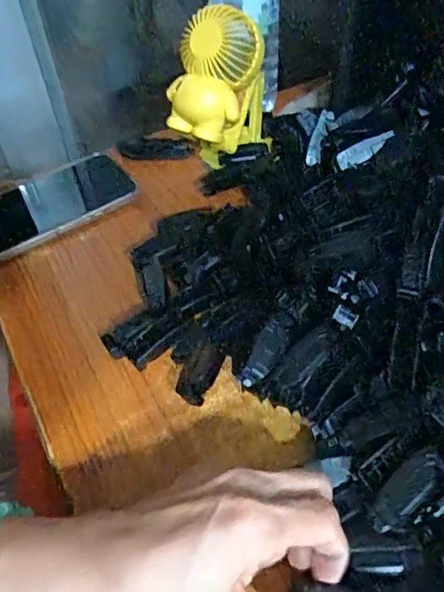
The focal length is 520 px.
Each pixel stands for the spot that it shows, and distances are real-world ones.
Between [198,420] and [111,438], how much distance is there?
5.3 cm

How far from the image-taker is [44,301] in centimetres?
42.4

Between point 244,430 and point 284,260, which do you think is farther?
point 284,260

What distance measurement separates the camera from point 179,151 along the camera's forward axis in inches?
20.54

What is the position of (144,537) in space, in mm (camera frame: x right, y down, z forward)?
(-32, 100, 230)

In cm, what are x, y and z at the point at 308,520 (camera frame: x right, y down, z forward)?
(3.7, 9.6, 23.3)

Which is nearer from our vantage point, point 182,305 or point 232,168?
point 182,305

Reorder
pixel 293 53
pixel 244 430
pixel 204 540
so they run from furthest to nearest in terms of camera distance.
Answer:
1. pixel 293 53
2. pixel 244 430
3. pixel 204 540

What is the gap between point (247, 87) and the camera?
1.426 ft

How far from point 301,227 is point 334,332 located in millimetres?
92

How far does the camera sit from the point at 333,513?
241 mm

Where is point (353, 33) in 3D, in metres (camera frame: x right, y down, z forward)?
(0.121, -0.242, 0.458)

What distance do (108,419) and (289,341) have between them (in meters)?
0.124

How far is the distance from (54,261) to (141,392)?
0.160 metres

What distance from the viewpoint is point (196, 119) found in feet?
1.397

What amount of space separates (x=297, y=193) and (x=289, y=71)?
20.5 centimetres

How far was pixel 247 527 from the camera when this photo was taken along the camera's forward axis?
220 mm

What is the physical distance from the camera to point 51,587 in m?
0.233

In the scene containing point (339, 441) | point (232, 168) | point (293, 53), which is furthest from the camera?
point (293, 53)

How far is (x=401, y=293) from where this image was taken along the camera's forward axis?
317mm

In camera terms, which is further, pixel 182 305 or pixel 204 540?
pixel 182 305

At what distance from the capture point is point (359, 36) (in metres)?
0.449

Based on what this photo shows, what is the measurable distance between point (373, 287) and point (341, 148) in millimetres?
128
